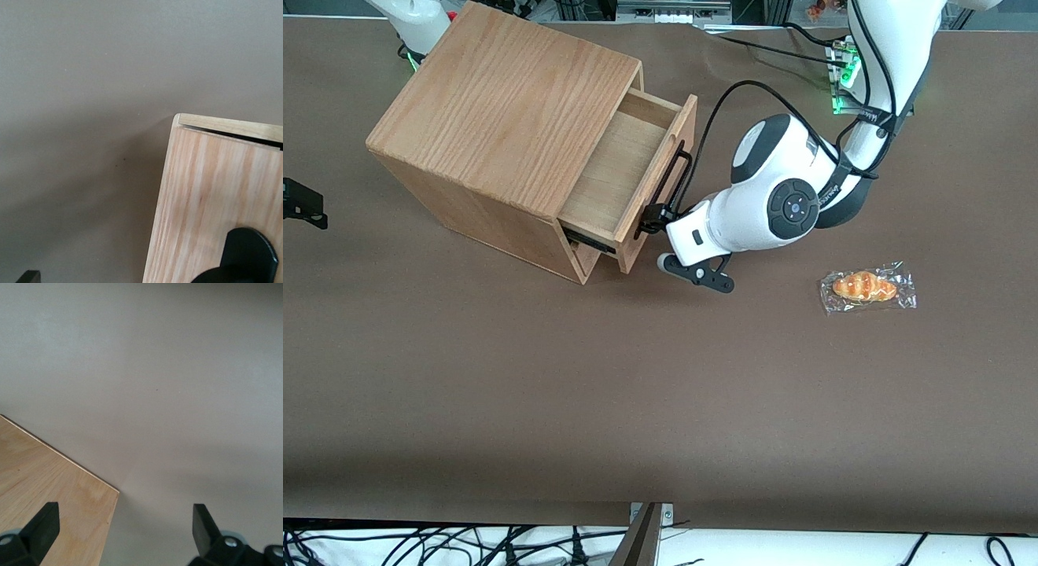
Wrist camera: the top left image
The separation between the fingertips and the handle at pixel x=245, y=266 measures 10.1 cm.
